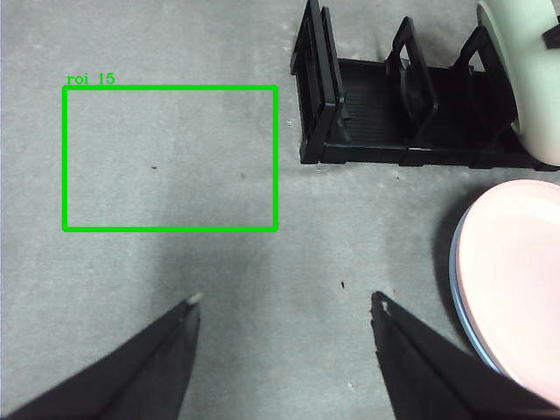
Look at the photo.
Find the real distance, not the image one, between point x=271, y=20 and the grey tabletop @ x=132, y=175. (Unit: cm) 23.7cm
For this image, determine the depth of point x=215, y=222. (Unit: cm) 31.8cm
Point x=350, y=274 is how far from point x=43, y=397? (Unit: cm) 26.7cm
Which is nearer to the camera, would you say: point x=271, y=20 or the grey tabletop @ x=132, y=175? the grey tabletop @ x=132, y=175
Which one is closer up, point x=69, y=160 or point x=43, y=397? point x=43, y=397
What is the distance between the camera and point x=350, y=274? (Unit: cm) 32.1cm
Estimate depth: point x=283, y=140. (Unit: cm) 36.6cm
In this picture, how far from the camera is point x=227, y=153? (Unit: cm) 34.9cm
